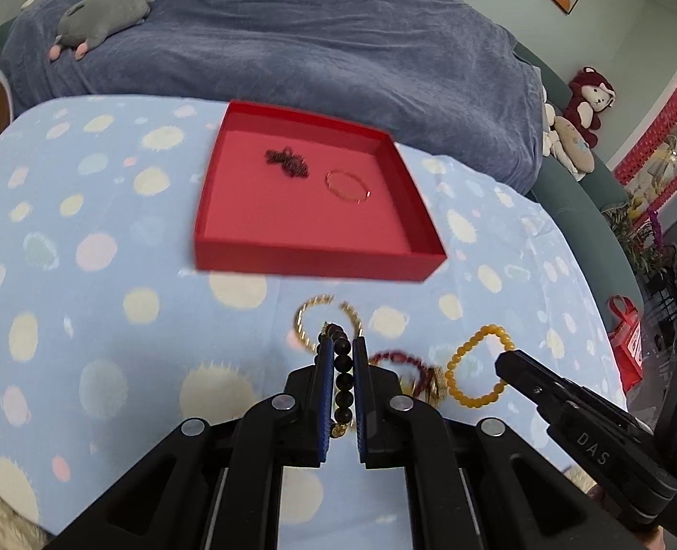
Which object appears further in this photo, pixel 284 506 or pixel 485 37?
pixel 485 37

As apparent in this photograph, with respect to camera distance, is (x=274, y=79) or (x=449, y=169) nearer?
(x=449, y=169)

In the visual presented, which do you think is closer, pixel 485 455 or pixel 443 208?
pixel 485 455

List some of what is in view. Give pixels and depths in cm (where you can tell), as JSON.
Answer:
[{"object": "blue-grey blanket", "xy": [342, 43], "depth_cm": 87.2}, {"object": "thin gold ring-shaped bangle", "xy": [348, 185]}, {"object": "dark red bead bracelet", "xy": [397, 360]}]

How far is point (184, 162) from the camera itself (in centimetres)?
30.7

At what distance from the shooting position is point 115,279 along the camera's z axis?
0.207 metres

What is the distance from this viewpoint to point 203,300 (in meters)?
0.232

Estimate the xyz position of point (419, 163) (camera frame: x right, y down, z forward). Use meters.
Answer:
(0.143, -0.198, 0.489)

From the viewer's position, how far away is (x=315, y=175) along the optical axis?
1.207 feet

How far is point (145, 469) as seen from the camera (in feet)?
0.142

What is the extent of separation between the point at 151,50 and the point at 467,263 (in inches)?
39.53

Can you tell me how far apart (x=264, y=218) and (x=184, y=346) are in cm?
15.6

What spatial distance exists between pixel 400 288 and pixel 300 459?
0.864ft

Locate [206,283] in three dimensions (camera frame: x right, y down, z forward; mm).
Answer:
(-115, 8, 240)

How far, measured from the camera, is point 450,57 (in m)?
0.980

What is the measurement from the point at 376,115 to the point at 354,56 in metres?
0.327

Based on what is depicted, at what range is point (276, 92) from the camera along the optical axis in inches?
28.64

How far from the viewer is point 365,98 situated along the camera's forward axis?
79.1cm
